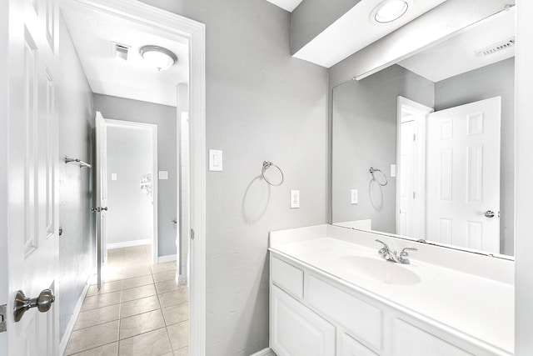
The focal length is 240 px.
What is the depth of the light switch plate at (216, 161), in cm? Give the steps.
Edge pixels: (215, 149), (215, 171)
True size ≈ 13.0 cm
Size in pixels = 171 − 149 = 22 px
Depth = focal length × true size ÷ size in pixels = 240 × 13.0 ÷ 22 = 141.8 cm
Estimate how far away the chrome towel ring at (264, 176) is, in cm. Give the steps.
Edge pixels: (271, 161), (271, 186)
True size ≈ 16.0 cm
Size in pixels = 186 − 161 = 25 px
Depth = focal length × true size ÷ size in pixels = 240 × 16.0 ÷ 25 = 153.6 cm
